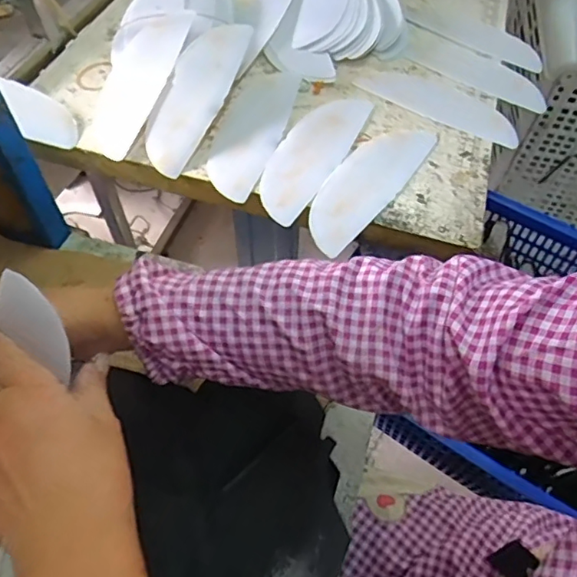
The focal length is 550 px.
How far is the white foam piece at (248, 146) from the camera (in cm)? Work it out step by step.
Edges: (283, 72), (220, 194)
Actual size ≈ 15.4 cm
Size in pixels = √((283 − 220)² + (194 − 72)²) = 137 px
Distance = focal length × actual size / size in pixels = 550 × 15.4 / 137 = 61.8 cm
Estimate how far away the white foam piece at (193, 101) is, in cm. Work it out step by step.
Edges: (233, 23), (162, 175)
Actual size ≈ 18.4 cm
Size in pixels = √((233 − 162)² + (175 − 23)²) = 168 px
Distance = focal length × actual size / size in pixels = 550 × 18.4 / 168 = 60.2 cm
